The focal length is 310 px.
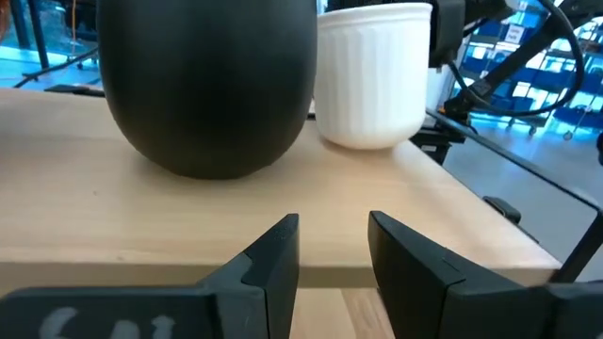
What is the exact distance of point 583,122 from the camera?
3932mm

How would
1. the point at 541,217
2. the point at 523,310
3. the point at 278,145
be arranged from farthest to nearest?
the point at 541,217 → the point at 278,145 → the point at 523,310

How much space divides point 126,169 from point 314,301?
20.9cm

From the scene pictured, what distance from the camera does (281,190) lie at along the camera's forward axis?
17.0 cm

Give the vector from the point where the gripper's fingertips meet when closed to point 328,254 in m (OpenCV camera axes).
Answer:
(0.000, 0.015, 0.018)

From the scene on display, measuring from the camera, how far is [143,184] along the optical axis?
0.15 metres

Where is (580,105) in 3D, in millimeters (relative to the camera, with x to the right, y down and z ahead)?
(3568, -866, 3901)

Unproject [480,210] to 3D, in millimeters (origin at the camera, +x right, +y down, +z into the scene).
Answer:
(109, 23, 187)

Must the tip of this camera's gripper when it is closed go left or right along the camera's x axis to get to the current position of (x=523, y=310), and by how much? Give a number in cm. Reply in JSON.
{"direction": "right", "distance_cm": 1.9}

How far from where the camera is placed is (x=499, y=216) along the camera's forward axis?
0.18 m

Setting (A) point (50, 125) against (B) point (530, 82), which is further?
(B) point (530, 82)

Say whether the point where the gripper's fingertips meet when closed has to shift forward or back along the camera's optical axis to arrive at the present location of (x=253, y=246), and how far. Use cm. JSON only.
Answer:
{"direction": "back", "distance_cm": 3.2}

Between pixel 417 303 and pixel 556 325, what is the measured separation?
3.5 cm

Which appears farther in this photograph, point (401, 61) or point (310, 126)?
point (310, 126)

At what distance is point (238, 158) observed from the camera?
5.95 inches

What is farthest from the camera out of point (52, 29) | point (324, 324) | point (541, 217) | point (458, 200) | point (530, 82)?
point (530, 82)

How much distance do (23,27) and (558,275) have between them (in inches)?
176.57

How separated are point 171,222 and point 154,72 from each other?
0.06m

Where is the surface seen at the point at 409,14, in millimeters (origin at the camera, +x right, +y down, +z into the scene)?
(71, -107, 205)

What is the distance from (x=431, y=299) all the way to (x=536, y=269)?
0.12 m

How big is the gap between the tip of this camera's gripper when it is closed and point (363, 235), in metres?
0.04

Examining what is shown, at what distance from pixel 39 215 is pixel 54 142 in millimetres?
78

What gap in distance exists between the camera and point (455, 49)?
289 mm

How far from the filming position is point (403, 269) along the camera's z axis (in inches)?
2.99

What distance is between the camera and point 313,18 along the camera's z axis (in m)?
0.14

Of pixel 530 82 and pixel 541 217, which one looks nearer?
pixel 541 217

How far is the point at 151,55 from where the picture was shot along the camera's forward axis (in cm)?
12.2
